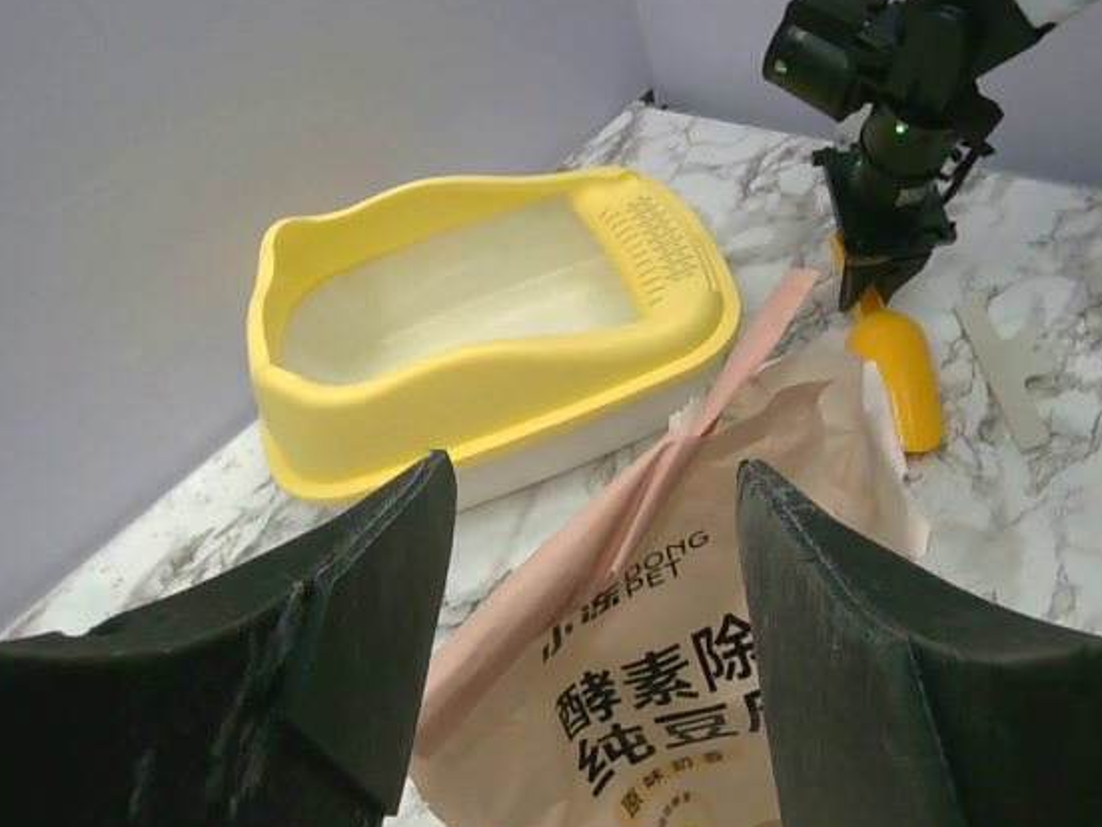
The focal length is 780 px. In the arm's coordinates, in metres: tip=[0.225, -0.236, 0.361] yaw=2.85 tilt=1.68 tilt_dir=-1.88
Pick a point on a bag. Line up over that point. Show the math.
Bag: at (681, 672)
Going straight down, the gripper lands: below the picture
Gap right in the picture ≈ -0.004 m
Gap up in the picture ≈ 0.029 m
Picture right, in the arm's axes = (cos(yaw), sin(yaw)) = (cos(2.85), sin(2.85)) = (-0.958, 0.287)
Picture up, in the arm's axes = (-sin(yaw), cos(yaw)) = (-0.287, -0.958)
Move = gap right × picture right + gap up × picture up = -0.004 × (-0.958, 0.287) + 0.029 × (-0.287, -0.958) = (-0.004, -0.029) m
Target = tip + move = (0.225, -0.236) + (-0.004, -0.029) = (0.221, -0.265) m
Distance to move = √((-0.004)² + (-0.029)²) = 0.029 m
Lined up before moving (within 0.02 m)? 0.029 ≥ 0.02, so no
